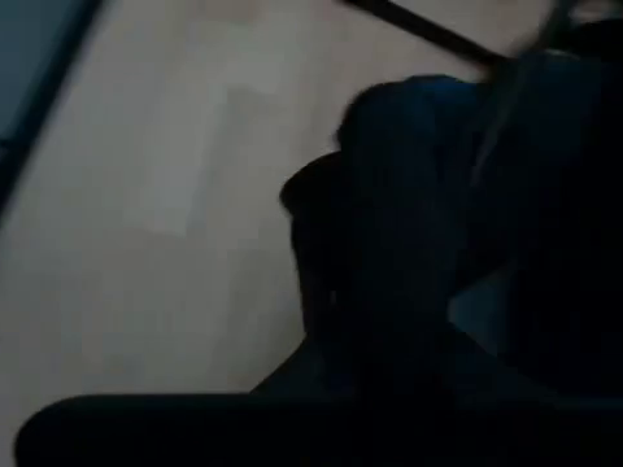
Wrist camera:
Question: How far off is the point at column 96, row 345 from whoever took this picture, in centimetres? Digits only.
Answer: 27.0

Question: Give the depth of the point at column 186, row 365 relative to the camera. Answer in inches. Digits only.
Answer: 10.8

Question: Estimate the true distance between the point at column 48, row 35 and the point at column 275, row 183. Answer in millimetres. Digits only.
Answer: 220

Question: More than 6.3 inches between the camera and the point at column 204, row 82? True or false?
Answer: true

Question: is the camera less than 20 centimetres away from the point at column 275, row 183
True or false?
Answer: false

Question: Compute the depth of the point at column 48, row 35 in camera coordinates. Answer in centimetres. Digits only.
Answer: 34.5

